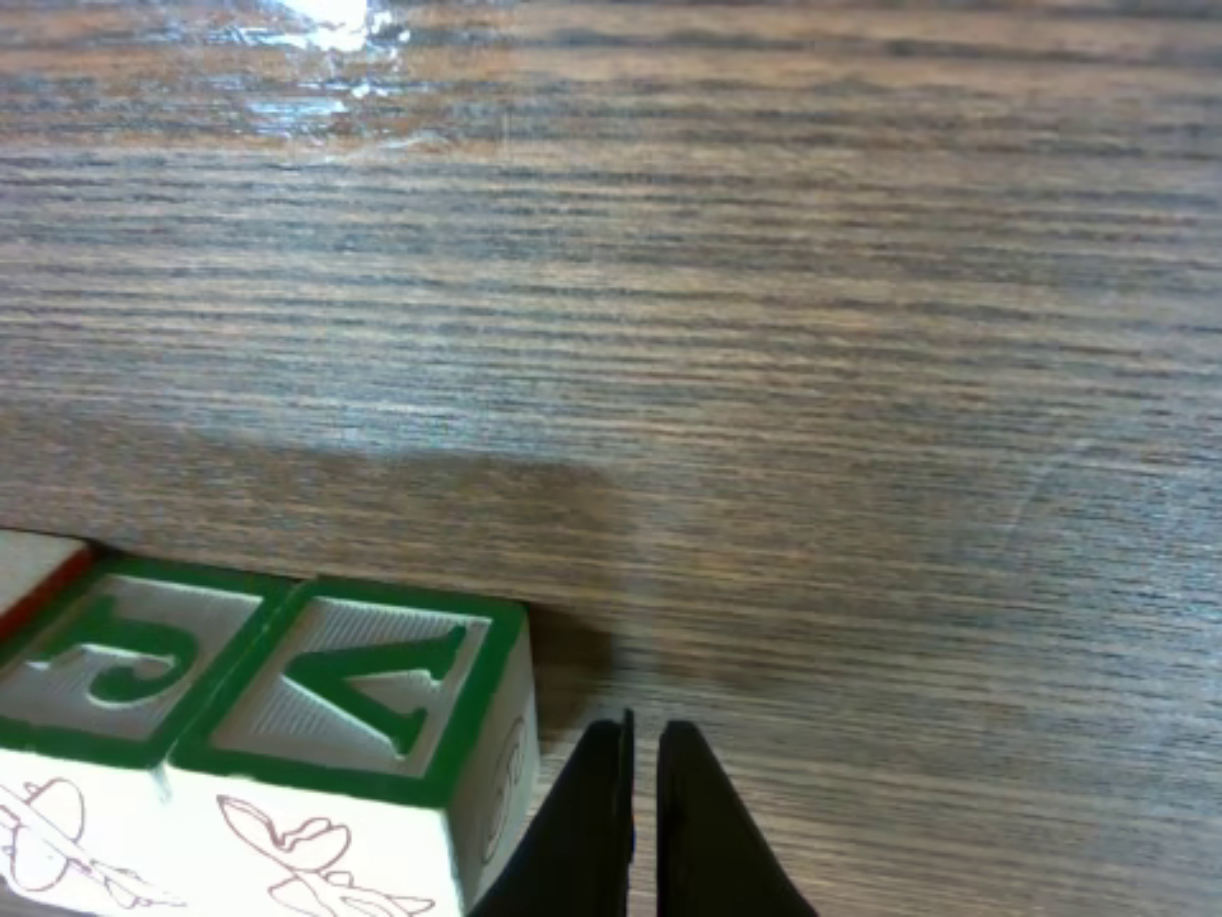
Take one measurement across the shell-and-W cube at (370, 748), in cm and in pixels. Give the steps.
True size ~ 4.0 cm
Endpoints: (176, 748), (535, 748)
Apparent size = 535 - 176 = 359 px
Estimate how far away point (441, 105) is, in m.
0.071
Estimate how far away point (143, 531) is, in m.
0.104
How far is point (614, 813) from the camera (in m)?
0.074
